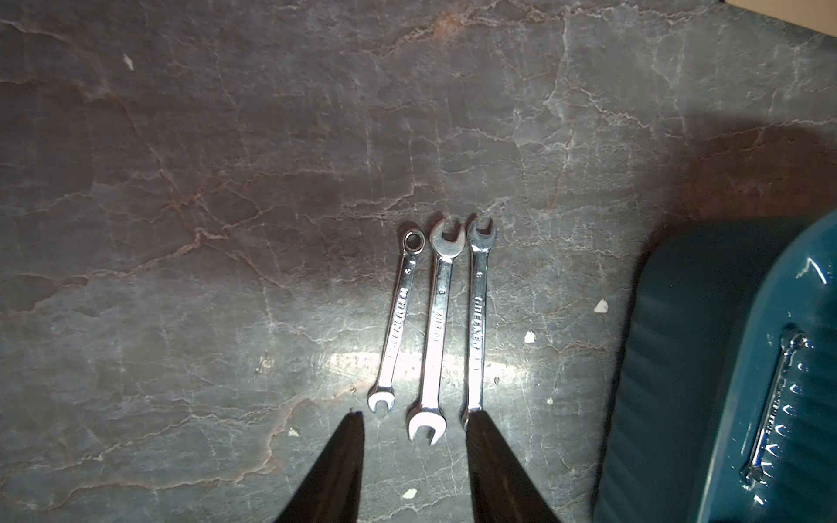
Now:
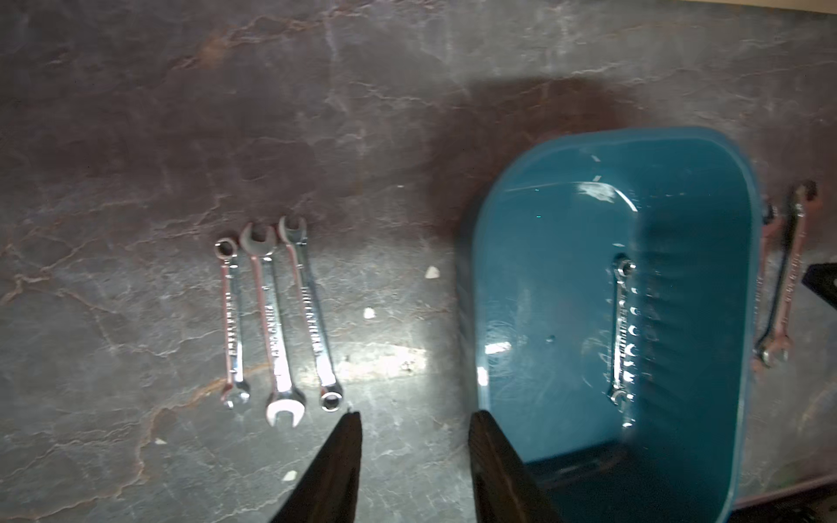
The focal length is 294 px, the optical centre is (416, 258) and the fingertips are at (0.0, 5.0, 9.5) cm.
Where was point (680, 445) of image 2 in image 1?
out of view
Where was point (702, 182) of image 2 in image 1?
out of view
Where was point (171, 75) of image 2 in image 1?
[400, 44]
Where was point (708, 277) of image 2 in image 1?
out of view
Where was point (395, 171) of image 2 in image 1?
[593, 191]
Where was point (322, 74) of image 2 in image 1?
[548, 73]
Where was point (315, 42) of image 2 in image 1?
[550, 37]
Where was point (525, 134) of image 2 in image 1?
[728, 178]
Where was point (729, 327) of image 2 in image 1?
out of view
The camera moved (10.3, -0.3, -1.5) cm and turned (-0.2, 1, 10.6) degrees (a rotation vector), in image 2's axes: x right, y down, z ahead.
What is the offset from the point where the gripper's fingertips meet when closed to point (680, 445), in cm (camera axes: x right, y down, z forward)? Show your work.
Same point in image 1: out of view, so can't triangulate
Depth by eye ~ 19.9 cm
Right of the camera ~ 18.0 cm
Down from the camera ~ 11.9 cm
From the fingertips = (right, down, depth) - fingertips = (18.0, 11.9, 19.9) - (0.0, 5.0, 9.5) = (18.0, 6.9, 10.4) cm
If I closed now, would that point be between the fingertips? no
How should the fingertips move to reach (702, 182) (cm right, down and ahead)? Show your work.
Same point in image 1: out of view, so can't triangulate
Depth by eye ~ 16.5 cm
Right of the camera ~ 16.2 cm
Down from the camera ~ -4.0 cm
From the fingertips = (right, down, depth) - fingertips = (16.2, -4.0, 16.5) - (0.0, 5.0, 9.5) = (16.2, -9.0, 7.0) cm
If I closed now, would that point be between the fingertips? no
